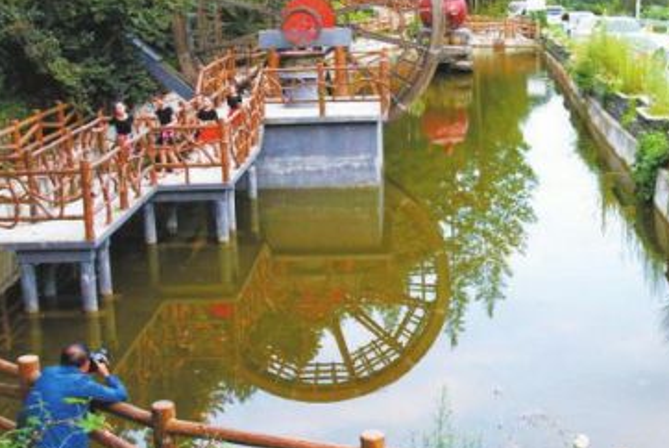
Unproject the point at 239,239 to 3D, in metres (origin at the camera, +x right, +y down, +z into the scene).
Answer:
(-1.38, 0.23, 14.95)

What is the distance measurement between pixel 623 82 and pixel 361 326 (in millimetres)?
10791

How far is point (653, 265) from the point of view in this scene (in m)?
13.1

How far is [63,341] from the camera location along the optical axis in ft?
35.9

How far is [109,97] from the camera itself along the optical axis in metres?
18.3

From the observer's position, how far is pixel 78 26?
18007mm

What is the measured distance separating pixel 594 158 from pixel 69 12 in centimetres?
1031

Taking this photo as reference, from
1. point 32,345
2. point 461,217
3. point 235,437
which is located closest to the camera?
point 235,437

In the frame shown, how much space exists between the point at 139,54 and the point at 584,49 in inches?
449

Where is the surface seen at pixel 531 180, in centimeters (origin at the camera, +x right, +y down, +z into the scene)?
(356, -79, 1831)

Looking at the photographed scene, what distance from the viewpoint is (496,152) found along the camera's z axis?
2086cm

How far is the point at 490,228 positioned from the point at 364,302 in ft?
11.3

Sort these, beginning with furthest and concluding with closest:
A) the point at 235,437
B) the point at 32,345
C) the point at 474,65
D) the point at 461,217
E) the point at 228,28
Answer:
the point at 474,65
the point at 228,28
the point at 461,217
the point at 32,345
the point at 235,437

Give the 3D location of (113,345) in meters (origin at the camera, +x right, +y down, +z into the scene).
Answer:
(-2.33, 1.28, 10.94)

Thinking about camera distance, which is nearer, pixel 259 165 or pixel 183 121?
pixel 183 121

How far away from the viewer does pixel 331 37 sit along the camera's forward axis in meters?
20.1

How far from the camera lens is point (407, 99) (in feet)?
66.3

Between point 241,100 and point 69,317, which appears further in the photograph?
point 241,100

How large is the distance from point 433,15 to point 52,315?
36.1ft

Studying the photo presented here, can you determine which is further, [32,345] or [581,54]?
[581,54]

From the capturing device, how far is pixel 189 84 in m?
19.3

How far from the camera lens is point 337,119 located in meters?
17.2

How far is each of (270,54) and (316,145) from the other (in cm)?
400
